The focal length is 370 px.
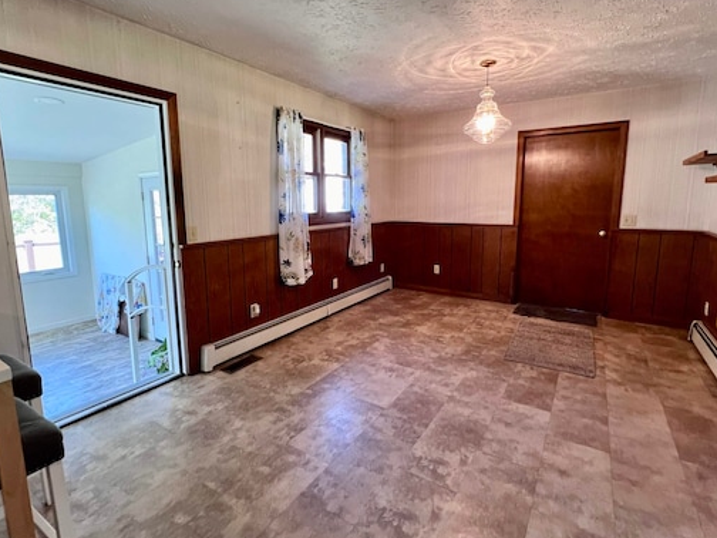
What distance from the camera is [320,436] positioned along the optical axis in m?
2.08

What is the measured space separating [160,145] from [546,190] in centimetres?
386

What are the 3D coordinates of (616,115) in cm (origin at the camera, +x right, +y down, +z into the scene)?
(260, -155, 367)

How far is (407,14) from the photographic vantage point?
2119mm

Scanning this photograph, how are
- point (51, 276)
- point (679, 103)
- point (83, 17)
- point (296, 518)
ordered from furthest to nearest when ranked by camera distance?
1. point (51, 276)
2. point (679, 103)
3. point (83, 17)
4. point (296, 518)

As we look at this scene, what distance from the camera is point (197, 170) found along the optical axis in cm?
270

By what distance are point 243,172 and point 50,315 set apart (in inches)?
161

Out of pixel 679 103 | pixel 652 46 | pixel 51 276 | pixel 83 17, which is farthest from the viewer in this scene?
pixel 51 276

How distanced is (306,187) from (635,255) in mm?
3403

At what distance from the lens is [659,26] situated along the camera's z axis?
228 centimetres

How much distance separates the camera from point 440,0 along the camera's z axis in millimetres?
1963

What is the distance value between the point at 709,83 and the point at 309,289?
13.7ft

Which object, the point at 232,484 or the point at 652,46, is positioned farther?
the point at 652,46

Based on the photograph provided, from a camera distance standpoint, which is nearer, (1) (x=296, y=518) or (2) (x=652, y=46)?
(1) (x=296, y=518)

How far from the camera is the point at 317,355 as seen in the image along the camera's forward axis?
3.12m

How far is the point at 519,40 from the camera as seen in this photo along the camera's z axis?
2479 mm

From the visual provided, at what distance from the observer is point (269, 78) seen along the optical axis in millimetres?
3176

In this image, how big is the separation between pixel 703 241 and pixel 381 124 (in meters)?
3.58

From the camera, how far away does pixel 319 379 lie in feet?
8.91

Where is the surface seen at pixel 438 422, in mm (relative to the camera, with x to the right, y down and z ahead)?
(465, 879, 2200)

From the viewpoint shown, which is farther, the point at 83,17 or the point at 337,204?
the point at 337,204

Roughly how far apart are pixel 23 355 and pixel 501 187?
445cm

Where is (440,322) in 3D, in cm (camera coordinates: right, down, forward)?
(85, 54, 389)
